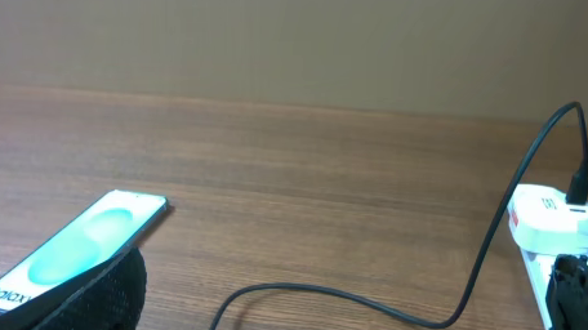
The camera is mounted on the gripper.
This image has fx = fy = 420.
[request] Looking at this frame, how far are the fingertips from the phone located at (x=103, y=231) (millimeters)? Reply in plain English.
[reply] From the end effector fingertips to the phone it is 352 mm.
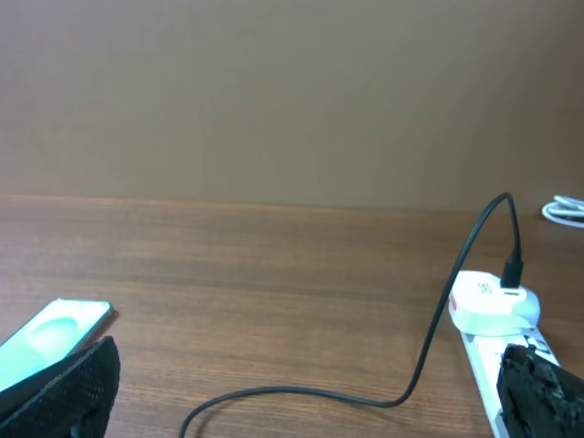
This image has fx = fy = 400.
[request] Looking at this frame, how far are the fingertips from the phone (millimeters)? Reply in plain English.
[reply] From the end effector fingertips to the phone it is 368 mm.
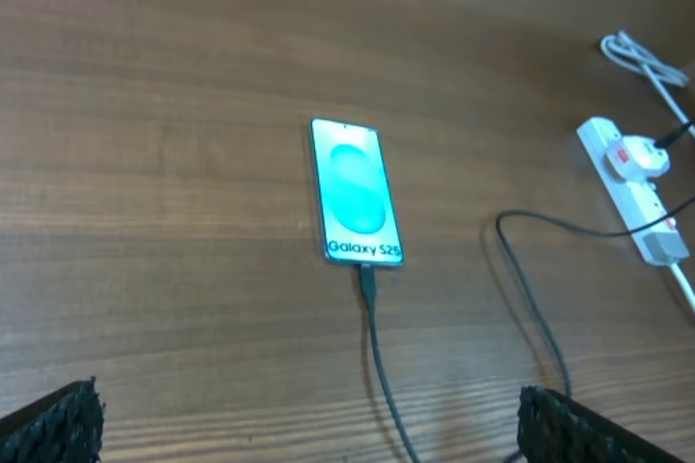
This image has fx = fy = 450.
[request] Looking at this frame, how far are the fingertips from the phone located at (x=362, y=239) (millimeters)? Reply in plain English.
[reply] From the end effector fingertips to the phone it is 277 mm.
